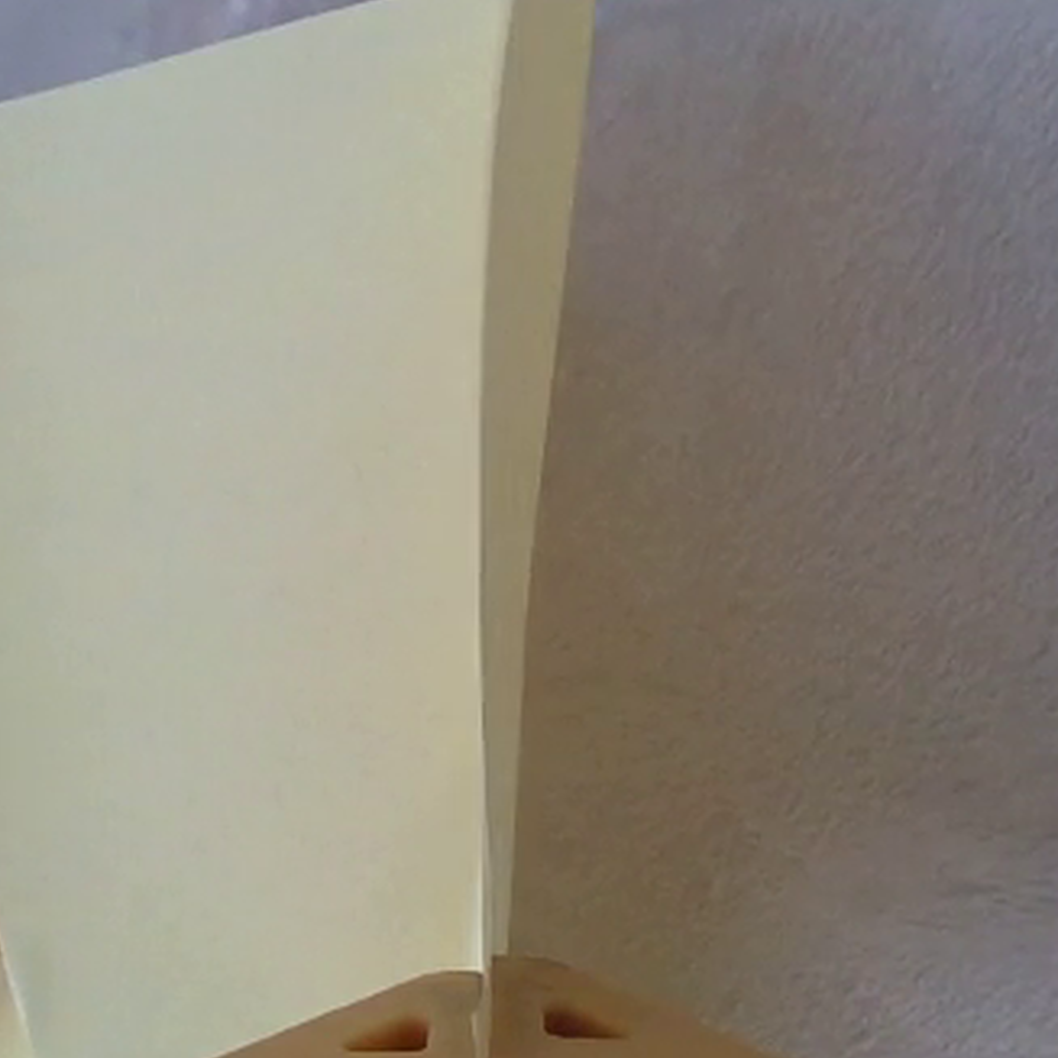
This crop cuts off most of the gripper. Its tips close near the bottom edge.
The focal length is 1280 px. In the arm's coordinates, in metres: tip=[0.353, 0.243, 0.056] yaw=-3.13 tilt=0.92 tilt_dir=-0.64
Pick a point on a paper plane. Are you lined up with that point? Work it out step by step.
Paper plane: pixel (234, 509)
Where the gripper would land if lowered vertically: (820, 924)
Gap right in the image: about -0.068 m
Gap up in the image: about 0.043 m
Image right, in the arm's axes = (cos(yaw), sin(yaw)) = (cos(-3.13), sin(-3.13)) = (-1.000, -0.012)
Image up, in the arm's axes = (-sin(yaw), cos(yaw)) = (0.012, -1.000)
Move = gap right * image right + gap up * image up = -0.068 * (-1.000, -0.012) + 0.043 * (0.012, -1.000) = (0.069, -0.042) m
Goal = tip + move = (0.353, 0.243) + (0.069, -0.042) = (0.422, 0.201) m
Distance to move = sqrt(0.069^2 + (-0.042)^2) = 0.081 m
Lined up (within 0.02 m)? 0.081 >= 0.02, so no
